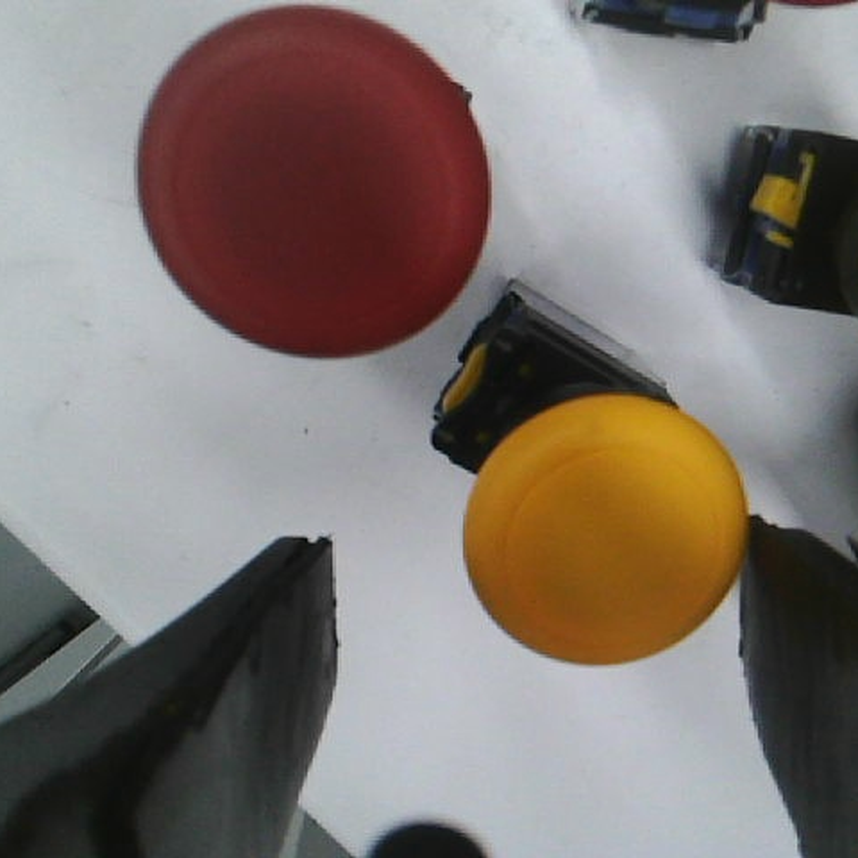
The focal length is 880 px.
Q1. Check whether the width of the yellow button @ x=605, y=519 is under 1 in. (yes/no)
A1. no

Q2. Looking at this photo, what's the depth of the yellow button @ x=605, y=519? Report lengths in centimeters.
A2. 11.4 cm

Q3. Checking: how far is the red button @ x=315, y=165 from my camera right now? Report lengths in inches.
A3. 3.8 in

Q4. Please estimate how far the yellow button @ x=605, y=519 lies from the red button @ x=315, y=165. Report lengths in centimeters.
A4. 5.5 cm

